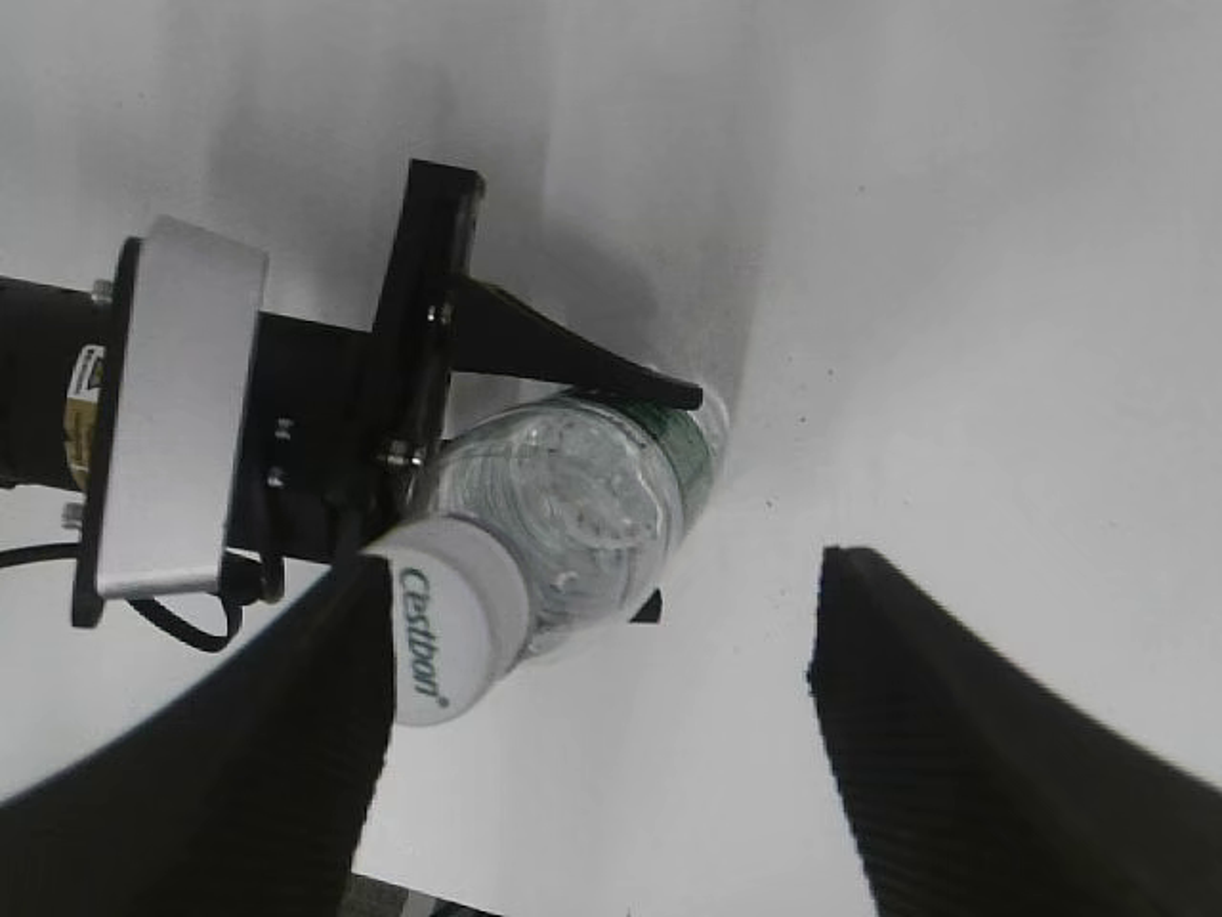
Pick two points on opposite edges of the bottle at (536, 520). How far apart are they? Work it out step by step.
True span ≈ 5.2 cm
Edge pixels: (481, 423), (595, 624)
Apparent span = √((595 − 481)² + (624 − 423)²) = 231 px
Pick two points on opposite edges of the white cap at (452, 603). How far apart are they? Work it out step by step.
True span ≈ 3.0 cm
Edge pixels: (438, 519), (470, 705)
Apparent span = √((470 − 438)² + (705 − 519)²) = 189 px
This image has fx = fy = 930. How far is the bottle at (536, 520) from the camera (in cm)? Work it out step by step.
Depth = focal length × true span ÷ apparent span = 930 × 5.2 ÷ 231 = 20.9 cm
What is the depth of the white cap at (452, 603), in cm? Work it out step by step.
Depth = focal length × true span ÷ apparent span = 930 × 3.0 ÷ 189 = 14.8 cm
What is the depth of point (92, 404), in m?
0.233
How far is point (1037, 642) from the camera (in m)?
0.289
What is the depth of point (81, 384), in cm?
23.3
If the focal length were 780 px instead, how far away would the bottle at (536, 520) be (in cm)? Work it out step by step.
Depth = focal length × true span ÷ apparent span = 780 × 5.2 ÷ 231 = 17.6 cm
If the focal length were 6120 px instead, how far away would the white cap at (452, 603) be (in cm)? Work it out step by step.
Depth = focal length × true span ÷ apparent span = 6120 × 3.0 ÷ 189 = 97.1 cm
